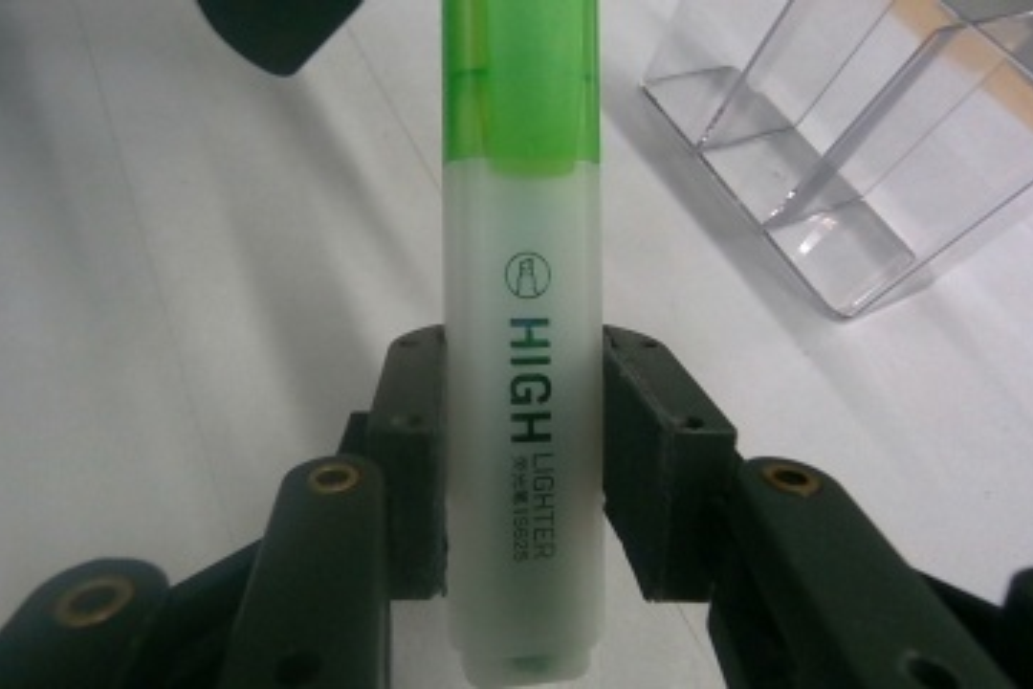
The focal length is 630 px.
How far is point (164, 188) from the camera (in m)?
0.188
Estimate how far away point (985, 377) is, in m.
0.212
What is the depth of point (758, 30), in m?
0.227
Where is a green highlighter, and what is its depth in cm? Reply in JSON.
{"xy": [520, 44], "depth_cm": 7.6}
